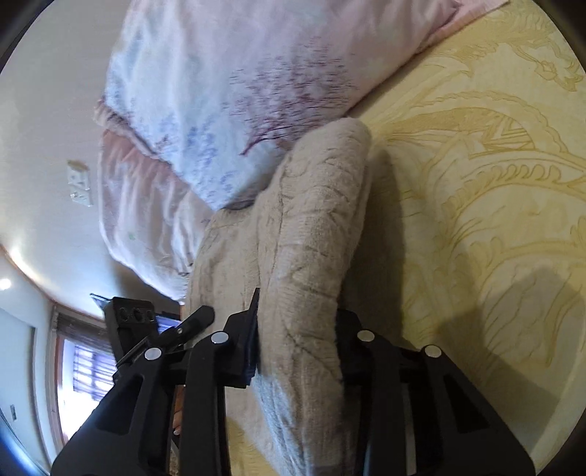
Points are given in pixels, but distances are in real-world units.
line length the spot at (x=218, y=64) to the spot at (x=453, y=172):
0.199 m
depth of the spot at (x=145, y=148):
0.302 m
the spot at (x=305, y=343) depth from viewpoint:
0.073 m
